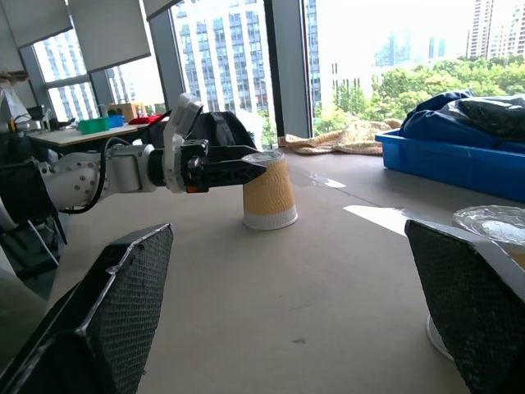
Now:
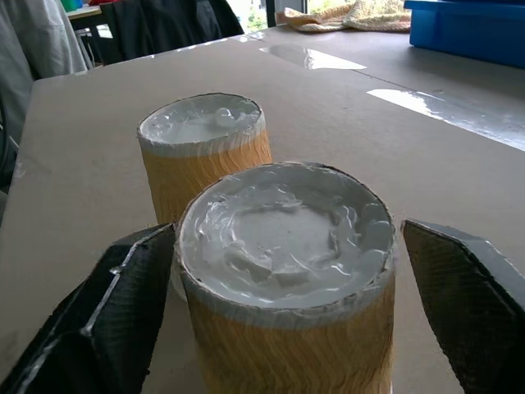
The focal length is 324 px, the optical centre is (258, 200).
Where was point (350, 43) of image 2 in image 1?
[337, 164]
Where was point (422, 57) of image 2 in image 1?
[392, 177]
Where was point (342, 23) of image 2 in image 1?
[332, 147]
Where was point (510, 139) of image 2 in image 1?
hidden
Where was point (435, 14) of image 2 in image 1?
[399, 146]
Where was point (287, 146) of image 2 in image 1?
[273, 252]
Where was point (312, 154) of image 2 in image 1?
[291, 260]
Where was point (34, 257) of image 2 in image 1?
hidden
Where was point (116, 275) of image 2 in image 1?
on the gripper
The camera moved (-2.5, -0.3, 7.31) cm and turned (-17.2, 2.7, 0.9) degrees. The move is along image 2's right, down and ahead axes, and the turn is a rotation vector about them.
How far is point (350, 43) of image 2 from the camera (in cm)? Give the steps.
Same point in image 1: (337, 164)
Lens distortion: small
Without the rotation = (337, 164) rotated by (17.2, -2.7, -0.9) degrees = (325, 59)
Parallax in x = 325 - 350 = -25 px
Pixels from centre = 325 - 258 = 67 px
Depth = (focal length * move right - pixels from centre * move ahead) / parallax = (324 * (-2.5) - 67 * 7.31) / (-25) = (-810 - 489.77) / (-25) = -1299.77 / (-25) = 52.0 cm
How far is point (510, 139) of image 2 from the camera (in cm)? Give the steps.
Same point in image 1: hidden, so can't triangulate
Depth: about 24.3 cm
